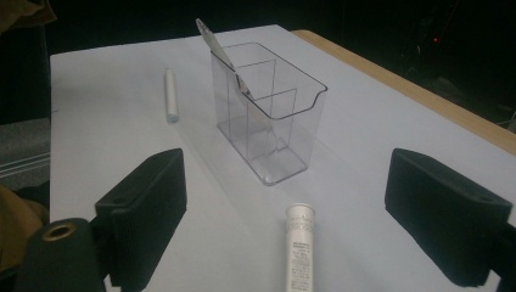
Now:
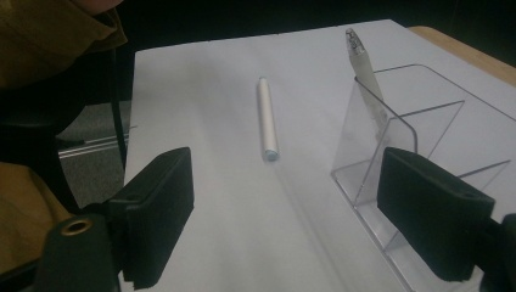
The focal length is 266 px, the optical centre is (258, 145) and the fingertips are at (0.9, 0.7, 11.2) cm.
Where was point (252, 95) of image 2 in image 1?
[160, 81]
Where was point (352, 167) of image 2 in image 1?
[232, 120]
